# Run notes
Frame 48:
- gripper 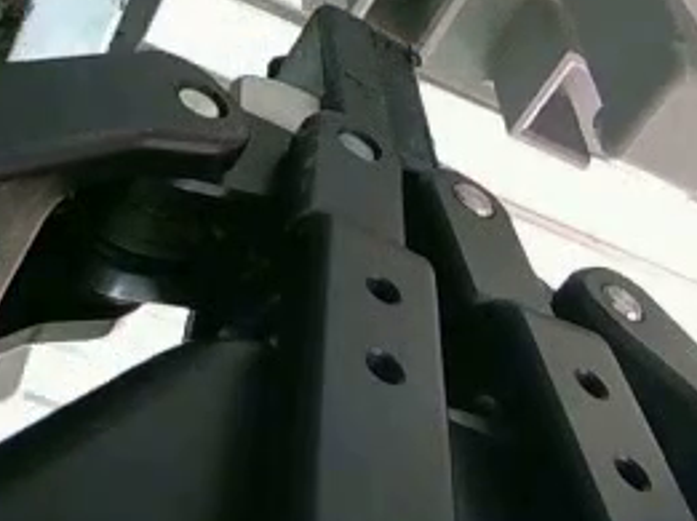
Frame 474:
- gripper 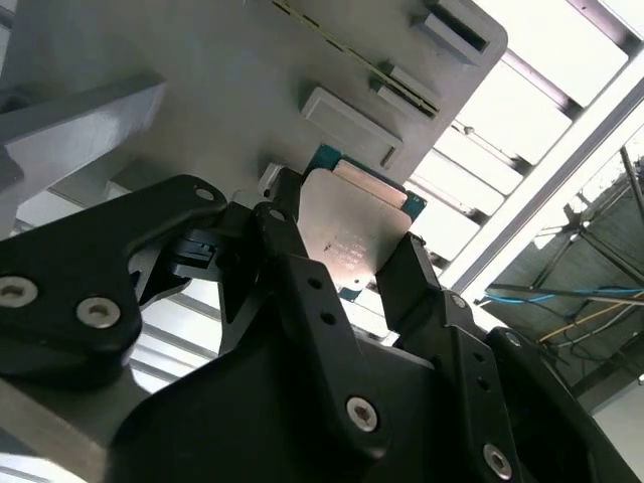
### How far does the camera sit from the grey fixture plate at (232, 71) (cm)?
20.8cm

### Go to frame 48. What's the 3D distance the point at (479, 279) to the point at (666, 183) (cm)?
15.7cm

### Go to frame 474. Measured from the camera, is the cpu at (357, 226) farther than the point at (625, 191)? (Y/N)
N

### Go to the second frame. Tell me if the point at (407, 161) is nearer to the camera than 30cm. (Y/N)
Y

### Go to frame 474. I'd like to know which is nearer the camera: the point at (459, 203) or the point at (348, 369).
the point at (348, 369)

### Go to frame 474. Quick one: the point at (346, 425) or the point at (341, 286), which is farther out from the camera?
the point at (341, 286)

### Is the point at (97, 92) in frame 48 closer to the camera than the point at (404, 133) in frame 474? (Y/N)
Y

